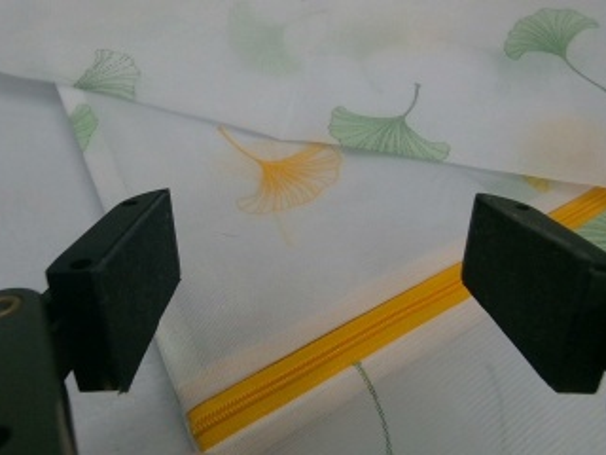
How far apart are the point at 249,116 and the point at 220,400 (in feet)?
0.434

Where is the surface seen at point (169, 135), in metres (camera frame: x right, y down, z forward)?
(-0.063, -0.044, 0.193)

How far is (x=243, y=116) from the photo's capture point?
202 millimetres

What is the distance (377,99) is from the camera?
0.211 metres

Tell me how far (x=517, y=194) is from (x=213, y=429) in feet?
0.503

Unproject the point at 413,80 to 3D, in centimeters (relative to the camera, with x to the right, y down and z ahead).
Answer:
(5.9, -7.8, 21.9)

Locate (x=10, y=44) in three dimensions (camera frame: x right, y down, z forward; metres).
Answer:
(-0.163, -0.102, 0.224)

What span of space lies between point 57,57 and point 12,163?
0.253 feet

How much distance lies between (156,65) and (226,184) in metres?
0.095

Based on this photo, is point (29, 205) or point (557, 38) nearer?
point (29, 205)

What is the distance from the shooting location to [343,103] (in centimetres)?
20.9

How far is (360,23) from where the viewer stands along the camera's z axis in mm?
251

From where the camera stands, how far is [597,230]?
16.9cm

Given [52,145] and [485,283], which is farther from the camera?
[52,145]

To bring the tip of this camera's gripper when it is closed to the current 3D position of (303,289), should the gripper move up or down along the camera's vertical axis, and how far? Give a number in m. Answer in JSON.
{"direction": "down", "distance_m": 0.020}

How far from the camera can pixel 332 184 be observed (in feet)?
0.590

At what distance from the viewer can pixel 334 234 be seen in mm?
165

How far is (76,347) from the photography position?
0.238 ft

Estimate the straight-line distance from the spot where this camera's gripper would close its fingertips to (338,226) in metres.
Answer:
0.056

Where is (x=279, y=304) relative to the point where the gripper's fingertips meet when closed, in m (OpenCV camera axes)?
(-0.016, 0.025, 0.035)

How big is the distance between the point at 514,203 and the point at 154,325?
8.6 cm

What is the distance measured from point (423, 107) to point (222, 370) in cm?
15.7

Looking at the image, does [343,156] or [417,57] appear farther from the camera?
[417,57]

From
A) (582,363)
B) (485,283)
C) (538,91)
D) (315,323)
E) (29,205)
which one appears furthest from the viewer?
(538,91)

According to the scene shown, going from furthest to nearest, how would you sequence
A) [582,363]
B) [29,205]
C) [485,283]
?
[29,205], [485,283], [582,363]

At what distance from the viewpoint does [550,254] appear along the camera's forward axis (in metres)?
0.079

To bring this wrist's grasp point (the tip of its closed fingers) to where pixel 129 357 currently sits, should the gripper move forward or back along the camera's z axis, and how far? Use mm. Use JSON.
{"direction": "back", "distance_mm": 34}
